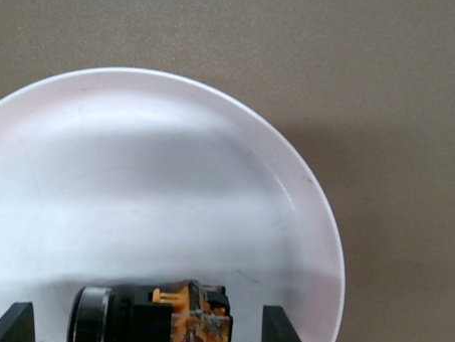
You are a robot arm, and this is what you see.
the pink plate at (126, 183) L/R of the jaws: Left
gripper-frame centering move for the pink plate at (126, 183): 1.2 cm left; 5.4 cm up
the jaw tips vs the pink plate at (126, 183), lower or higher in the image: Lower
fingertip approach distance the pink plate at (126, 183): 1.6 cm
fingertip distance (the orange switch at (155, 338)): 1.0 cm
